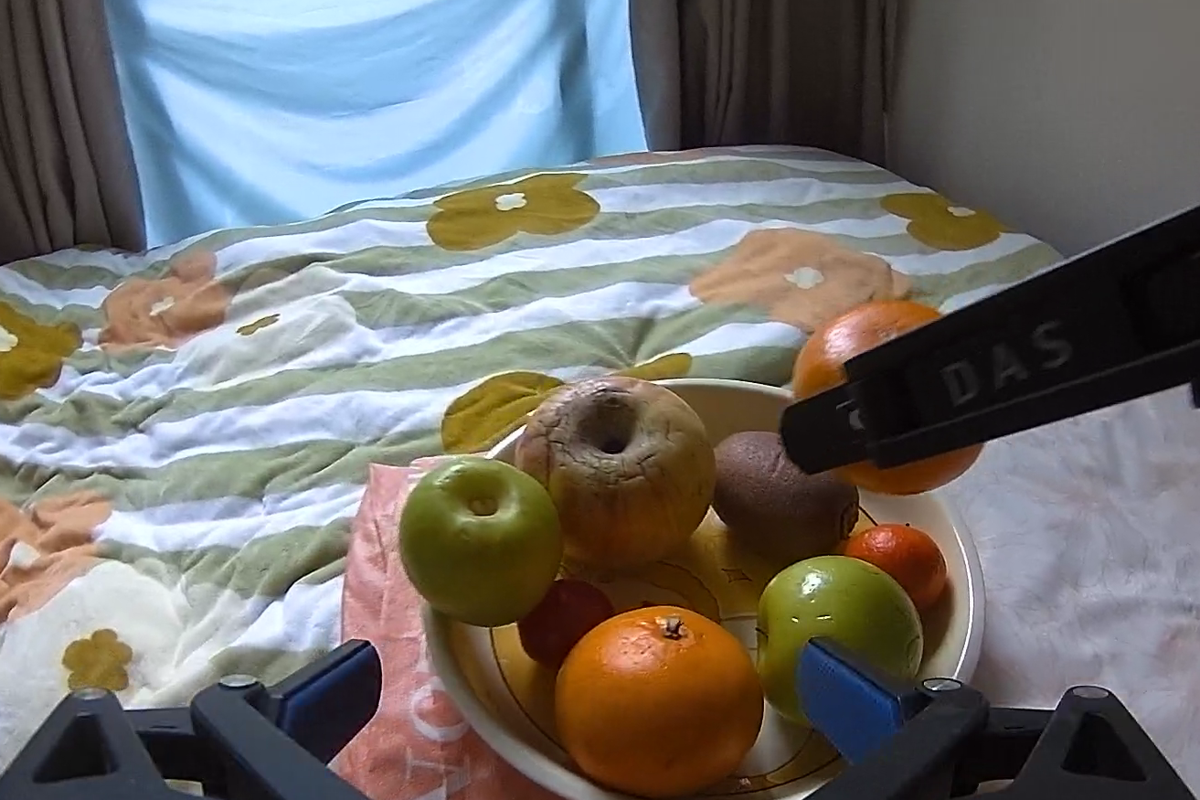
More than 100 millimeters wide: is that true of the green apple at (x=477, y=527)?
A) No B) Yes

A

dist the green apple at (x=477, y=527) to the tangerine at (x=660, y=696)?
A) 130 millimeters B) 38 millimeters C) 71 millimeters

C

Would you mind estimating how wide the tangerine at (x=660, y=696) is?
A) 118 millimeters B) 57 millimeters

B

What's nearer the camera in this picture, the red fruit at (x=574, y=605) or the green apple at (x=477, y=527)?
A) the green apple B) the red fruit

A

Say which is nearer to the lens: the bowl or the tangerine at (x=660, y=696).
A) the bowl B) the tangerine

B

